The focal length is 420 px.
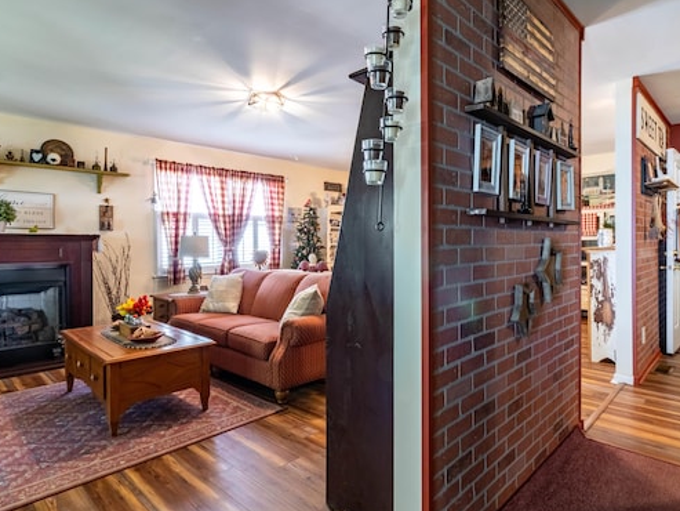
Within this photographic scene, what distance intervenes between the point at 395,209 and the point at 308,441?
65.3 inches

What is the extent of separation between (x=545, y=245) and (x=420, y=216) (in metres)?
1.07

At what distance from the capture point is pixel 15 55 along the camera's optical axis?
110 inches

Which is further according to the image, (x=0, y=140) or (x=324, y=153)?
(x=324, y=153)

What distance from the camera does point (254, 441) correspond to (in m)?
2.48

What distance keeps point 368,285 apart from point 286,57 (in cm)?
194

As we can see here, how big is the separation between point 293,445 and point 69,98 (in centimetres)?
337

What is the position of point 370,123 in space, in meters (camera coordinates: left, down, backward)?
(-0.12, -0.51, -1.65)

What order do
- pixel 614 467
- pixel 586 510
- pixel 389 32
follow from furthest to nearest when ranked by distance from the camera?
pixel 614 467, pixel 586 510, pixel 389 32

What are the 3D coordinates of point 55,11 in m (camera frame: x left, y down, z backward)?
(1.52, -1.30, -2.26)

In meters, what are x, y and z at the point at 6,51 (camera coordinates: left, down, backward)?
(2.16, -1.31, -2.72)

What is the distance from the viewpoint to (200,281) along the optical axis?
522 centimetres

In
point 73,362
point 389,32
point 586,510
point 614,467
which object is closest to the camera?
point 389,32

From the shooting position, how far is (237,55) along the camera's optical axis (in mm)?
2810

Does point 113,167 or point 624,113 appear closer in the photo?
point 624,113

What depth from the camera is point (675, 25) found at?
257cm

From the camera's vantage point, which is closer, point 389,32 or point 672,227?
point 389,32

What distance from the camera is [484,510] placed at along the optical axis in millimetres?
1682

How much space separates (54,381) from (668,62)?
5.47m

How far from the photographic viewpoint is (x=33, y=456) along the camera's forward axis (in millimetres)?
2279

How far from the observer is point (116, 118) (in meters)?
4.16

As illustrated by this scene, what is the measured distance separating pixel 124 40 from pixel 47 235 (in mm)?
2382

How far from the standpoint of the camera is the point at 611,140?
17.6ft
